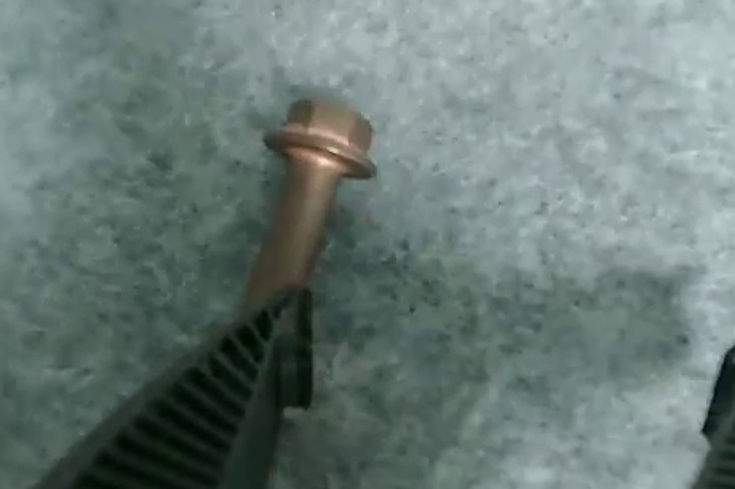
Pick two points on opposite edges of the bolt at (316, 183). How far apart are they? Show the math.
Actual size ≈ 3.4 cm
Edges: (303, 288), (327, 100)
Size in the image = √((327 − 303)² + (288 − 100)²) = 190 px
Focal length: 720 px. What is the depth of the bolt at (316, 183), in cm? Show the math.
Depth = focal length × actual size / size in the image = 720 × 3.4 / 190 = 12.9 cm
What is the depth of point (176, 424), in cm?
9.3
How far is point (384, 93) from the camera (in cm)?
13.9
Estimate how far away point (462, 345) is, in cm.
12.6
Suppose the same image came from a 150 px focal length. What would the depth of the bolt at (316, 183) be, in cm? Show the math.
Depth = focal length × actual size / size in the image = 150 × 3.4 / 190 = 2.7 cm
